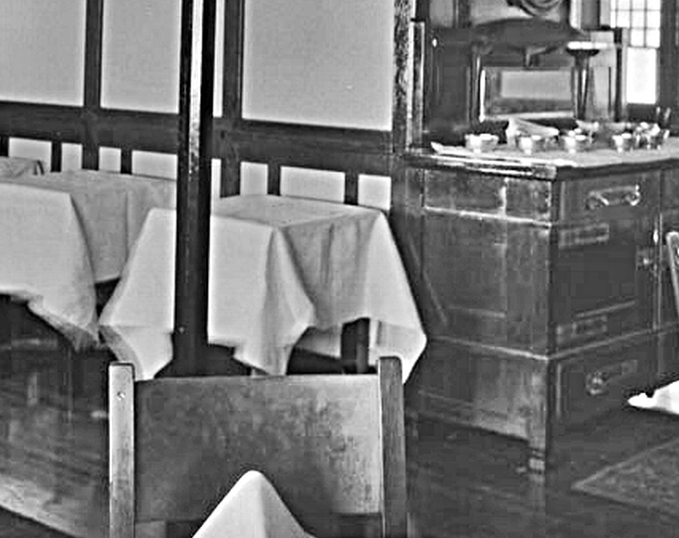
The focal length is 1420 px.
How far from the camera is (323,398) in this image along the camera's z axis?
6.63 feet

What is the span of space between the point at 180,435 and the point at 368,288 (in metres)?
3.14

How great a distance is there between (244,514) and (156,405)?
0.33 meters

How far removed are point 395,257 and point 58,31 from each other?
203 cm

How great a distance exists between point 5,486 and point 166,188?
200cm

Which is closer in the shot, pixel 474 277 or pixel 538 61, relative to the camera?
pixel 474 277

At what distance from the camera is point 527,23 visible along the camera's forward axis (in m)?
5.63

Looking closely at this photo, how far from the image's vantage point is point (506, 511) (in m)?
4.03

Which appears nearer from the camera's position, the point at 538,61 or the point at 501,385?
the point at 501,385

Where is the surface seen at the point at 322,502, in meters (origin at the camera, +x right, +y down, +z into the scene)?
(-0.03, 0.33, 2.02)

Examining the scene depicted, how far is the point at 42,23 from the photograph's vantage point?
610cm

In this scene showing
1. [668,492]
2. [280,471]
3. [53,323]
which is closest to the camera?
[280,471]

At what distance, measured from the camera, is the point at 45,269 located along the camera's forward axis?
5.33 metres

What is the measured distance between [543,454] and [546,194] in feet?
2.77

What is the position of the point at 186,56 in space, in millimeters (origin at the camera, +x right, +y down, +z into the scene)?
(-422, -587, 3899)

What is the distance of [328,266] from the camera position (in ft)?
16.6

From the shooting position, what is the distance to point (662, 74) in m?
10.6

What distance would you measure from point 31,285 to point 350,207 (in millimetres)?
1253

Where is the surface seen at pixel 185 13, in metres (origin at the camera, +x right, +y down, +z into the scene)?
(-0.44, -0.72, 3.97)

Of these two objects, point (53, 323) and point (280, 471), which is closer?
point (280, 471)

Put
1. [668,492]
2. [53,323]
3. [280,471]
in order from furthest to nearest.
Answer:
[53,323], [668,492], [280,471]

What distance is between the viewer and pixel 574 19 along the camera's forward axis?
604cm

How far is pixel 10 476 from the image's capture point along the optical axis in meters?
4.07
